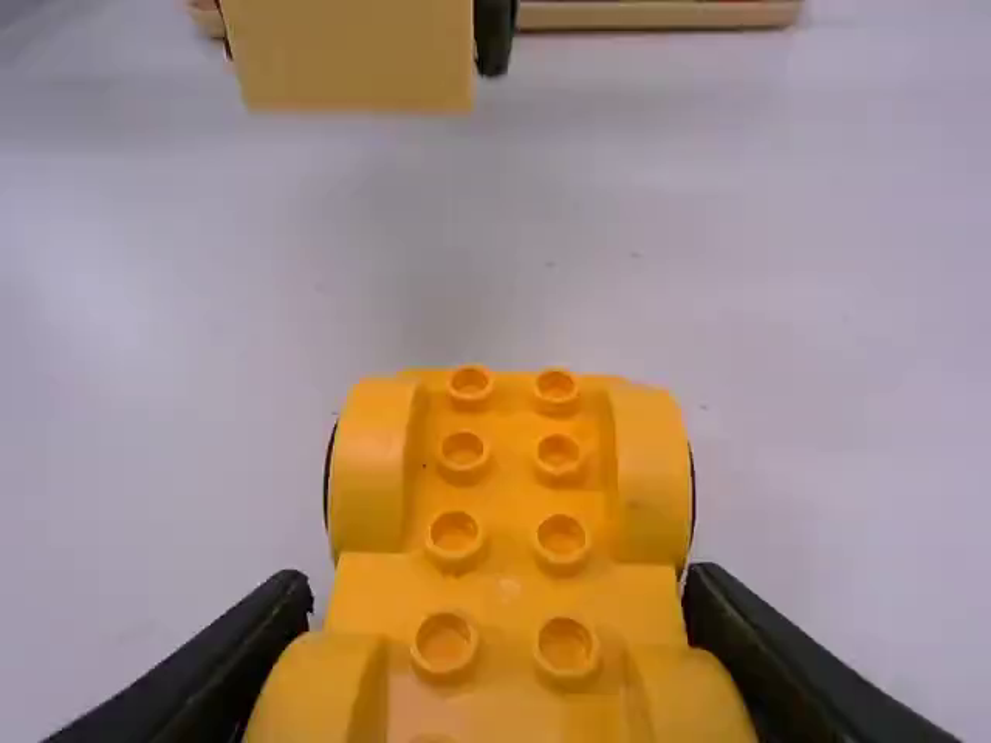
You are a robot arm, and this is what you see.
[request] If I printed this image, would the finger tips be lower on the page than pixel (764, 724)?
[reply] no
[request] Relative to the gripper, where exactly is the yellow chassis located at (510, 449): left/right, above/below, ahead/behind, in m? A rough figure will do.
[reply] 0.00 metres to the right, 0.02 metres up, 0.02 metres forward
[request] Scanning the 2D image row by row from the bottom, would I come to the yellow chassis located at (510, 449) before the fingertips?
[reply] no
